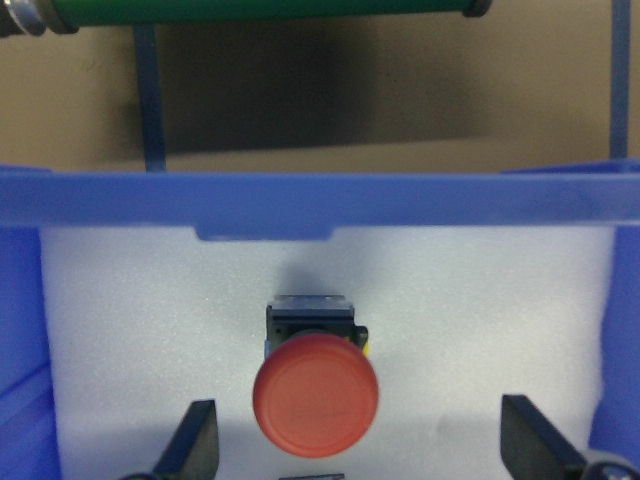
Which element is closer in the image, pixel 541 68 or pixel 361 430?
pixel 361 430

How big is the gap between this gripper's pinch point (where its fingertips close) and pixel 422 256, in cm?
8.4

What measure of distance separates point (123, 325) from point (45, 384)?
0.145ft

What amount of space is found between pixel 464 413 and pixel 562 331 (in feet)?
0.203

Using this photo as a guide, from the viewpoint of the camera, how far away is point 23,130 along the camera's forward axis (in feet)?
0.744

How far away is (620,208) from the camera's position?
103mm

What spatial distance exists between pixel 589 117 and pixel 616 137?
0.060 feet

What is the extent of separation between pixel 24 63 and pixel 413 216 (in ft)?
0.719

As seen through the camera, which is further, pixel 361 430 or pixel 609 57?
pixel 609 57

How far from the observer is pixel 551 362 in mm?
226

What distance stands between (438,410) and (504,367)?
0.038 metres

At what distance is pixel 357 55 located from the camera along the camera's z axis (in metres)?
0.230

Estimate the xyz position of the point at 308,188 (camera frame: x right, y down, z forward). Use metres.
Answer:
(-0.003, -0.011, 0.100)

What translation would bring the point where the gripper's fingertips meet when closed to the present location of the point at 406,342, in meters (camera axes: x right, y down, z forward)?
(0.029, -0.009, 0.062)

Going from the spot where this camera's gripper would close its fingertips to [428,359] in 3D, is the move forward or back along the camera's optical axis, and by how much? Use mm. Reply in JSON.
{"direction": "forward", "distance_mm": 63}

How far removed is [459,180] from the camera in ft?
0.331

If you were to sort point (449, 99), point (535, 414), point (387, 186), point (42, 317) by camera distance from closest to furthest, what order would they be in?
point (387, 186)
point (535, 414)
point (42, 317)
point (449, 99)

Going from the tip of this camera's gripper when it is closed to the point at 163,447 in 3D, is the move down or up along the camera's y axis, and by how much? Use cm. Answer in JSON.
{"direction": "down", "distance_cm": 4.2}

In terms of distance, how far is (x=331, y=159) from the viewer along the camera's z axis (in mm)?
235

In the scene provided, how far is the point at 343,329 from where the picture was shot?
186 millimetres

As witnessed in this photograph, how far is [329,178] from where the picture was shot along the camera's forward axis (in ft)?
0.328

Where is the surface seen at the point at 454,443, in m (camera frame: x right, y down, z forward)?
(0.065, 0.100, 0.228)

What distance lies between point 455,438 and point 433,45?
195 millimetres

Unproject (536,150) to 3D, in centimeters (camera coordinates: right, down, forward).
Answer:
(11.1, -4.6, 24.0)

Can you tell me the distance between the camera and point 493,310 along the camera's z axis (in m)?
0.222

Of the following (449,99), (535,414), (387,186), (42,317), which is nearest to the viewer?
(387,186)
